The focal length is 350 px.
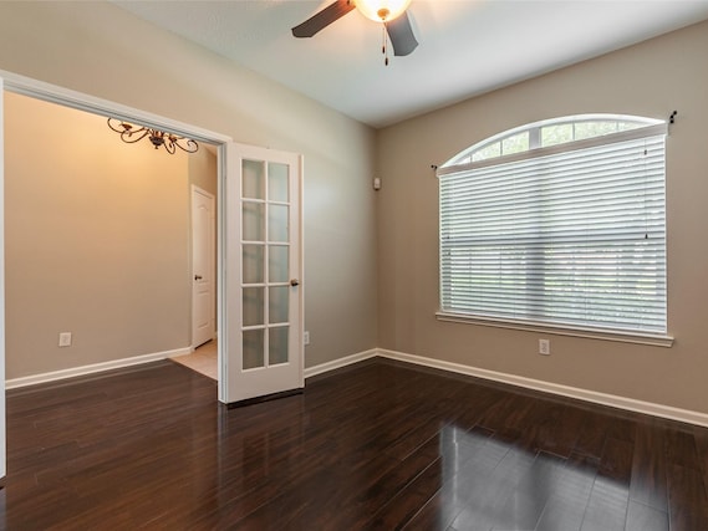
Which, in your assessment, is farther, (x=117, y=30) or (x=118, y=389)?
(x=118, y=389)

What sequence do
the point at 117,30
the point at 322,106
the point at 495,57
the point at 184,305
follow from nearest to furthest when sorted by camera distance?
the point at 117,30 → the point at 495,57 → the point at 322,106 → the point at 184,305

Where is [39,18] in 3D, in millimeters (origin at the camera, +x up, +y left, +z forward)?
(1424, 1810, 2012)

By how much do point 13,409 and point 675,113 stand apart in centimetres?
534

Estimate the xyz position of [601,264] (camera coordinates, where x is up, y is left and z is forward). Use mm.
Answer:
(9, -1993, 2790)

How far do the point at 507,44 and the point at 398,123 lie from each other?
1600 millimetres

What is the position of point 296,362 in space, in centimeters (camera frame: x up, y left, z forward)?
(-88, 52, 315)

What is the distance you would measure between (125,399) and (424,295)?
2.97 meters

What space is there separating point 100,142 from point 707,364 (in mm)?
5656

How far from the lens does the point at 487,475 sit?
1.87 meters

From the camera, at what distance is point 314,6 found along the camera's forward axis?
2.23 metres

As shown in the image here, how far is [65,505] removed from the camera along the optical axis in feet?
5.34

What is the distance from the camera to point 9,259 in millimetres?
3158

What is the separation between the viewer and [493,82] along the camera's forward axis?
317 centimetres

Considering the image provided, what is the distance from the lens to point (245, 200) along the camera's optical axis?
291 centimetres

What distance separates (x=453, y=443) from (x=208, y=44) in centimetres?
336

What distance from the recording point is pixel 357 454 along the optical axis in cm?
206

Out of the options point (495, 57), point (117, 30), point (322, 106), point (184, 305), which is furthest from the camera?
point (184, 305)

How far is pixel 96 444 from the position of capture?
218 cm

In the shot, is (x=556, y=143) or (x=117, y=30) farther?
(x=556, y=143)

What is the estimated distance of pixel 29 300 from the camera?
3261 mm

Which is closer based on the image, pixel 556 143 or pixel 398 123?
pixel 556 143

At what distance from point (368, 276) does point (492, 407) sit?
1.98 meters
